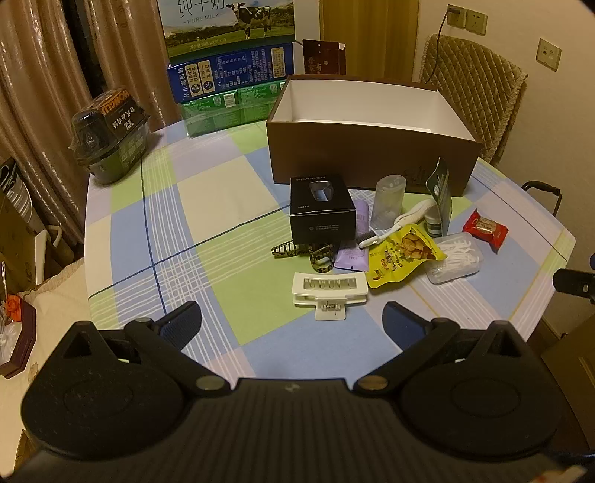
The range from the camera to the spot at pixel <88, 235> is 43.5 cm.
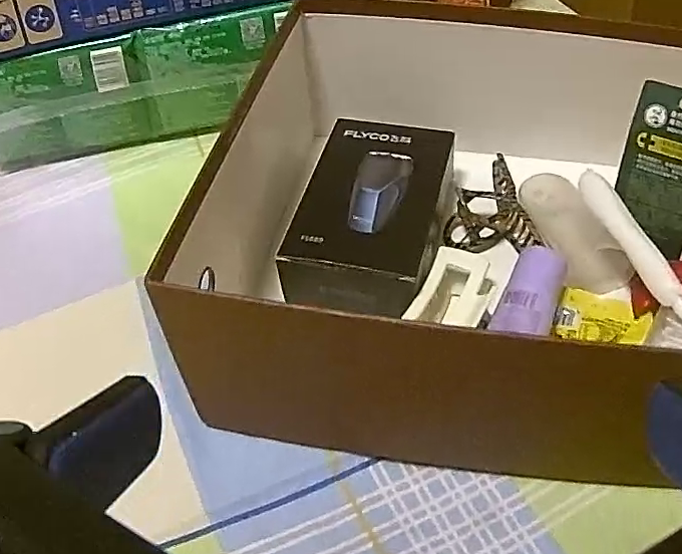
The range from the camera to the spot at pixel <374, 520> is 36.4 cm.
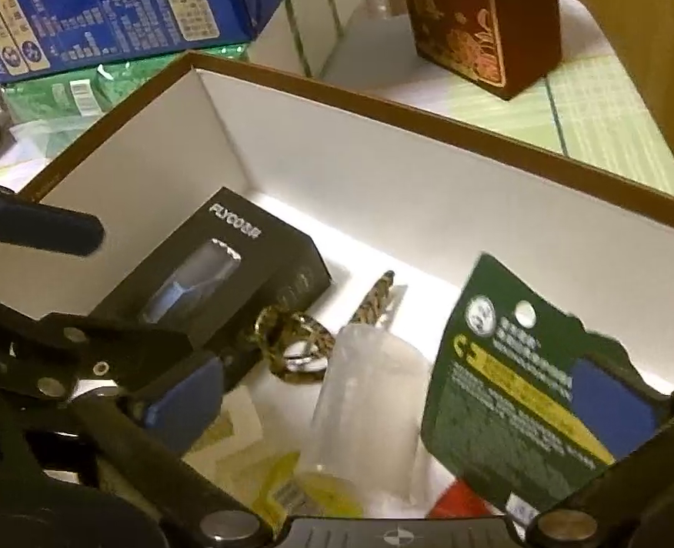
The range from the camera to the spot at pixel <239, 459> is 26.7 cm.
